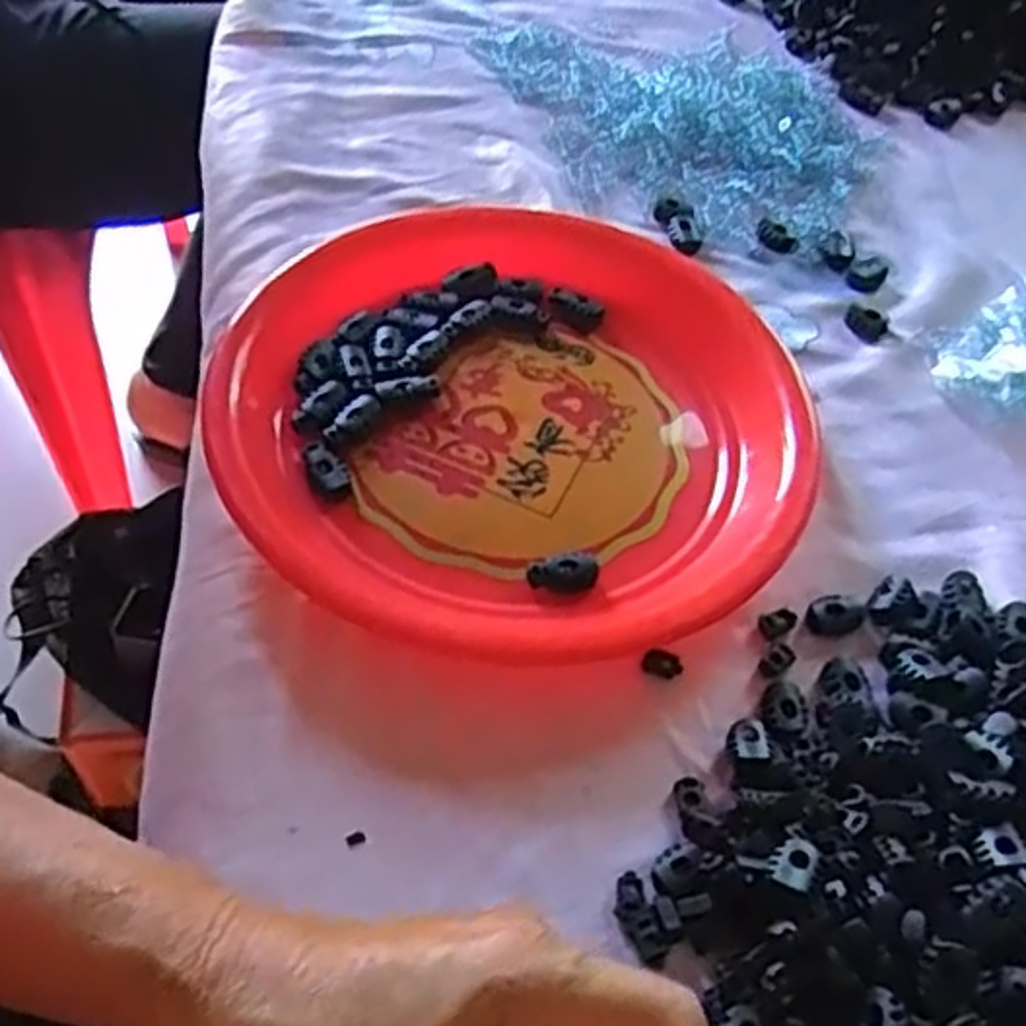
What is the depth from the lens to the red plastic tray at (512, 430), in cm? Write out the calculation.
Opposite edges: (199, 434), (821, 434)
Physical size parallel to the image plane ≈ 28.2 cm
Apparent size = 821 − 199 = 622 px
Focal length ≈ 1090 px
Depth = focal length × physical size ÷ apparent size = 1090 × 28.2 ÷ 622 = 49.4 cm
